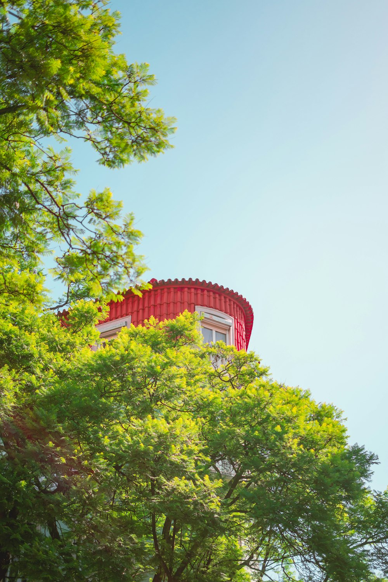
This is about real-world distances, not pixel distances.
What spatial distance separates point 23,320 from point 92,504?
5.17 meters

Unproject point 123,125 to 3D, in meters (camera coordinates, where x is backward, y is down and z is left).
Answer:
(-8.16, -2.77, 1.17)

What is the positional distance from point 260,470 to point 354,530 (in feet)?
10.4

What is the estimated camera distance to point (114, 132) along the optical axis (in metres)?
8.21

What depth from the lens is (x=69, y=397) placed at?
35.2 feet

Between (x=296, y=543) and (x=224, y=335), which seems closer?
(x=296, y=543)

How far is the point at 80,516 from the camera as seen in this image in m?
9.63

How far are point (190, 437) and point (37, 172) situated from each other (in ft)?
20.0

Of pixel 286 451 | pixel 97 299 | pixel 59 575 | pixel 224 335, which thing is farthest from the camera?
pixel 224 335

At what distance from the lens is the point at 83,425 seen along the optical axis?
1043cm

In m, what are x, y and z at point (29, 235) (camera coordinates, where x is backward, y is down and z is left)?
(-8.28, -0.94, 2.79)

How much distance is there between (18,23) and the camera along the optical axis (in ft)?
21.3

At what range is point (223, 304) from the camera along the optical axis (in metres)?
22.0

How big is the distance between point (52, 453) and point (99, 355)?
96.7 inches

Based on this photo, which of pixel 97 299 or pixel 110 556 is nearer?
pixel 110 556

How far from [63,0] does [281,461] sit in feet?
30.8

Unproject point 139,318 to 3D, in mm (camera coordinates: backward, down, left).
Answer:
(-21406, 1202, 2395)

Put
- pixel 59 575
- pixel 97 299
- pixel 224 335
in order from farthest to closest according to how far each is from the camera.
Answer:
pixel 224 335, pixel 97 299, pixel 59 575

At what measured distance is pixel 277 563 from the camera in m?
12.4

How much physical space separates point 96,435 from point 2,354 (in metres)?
3.09

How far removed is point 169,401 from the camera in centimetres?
1155

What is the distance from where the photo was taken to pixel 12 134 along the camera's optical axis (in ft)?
25.2

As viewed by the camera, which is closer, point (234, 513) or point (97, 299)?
point (234, 513)
